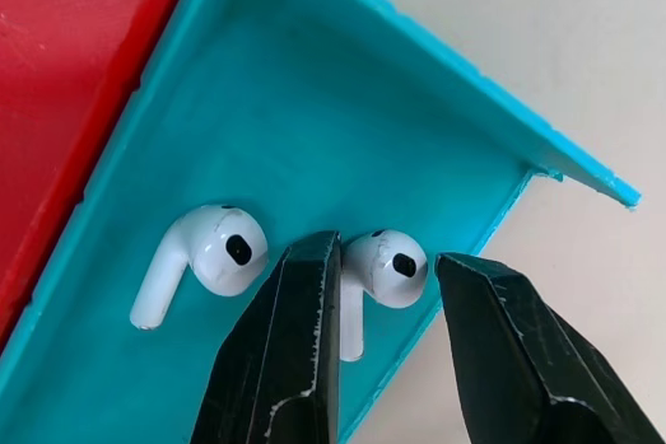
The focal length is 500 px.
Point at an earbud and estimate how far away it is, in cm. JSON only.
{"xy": [220, 241], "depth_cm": 8.9}
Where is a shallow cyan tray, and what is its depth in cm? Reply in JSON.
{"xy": [294, 103], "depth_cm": 9.5}
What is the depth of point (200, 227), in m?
0.089
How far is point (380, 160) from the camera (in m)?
0.106
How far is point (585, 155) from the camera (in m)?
0.076
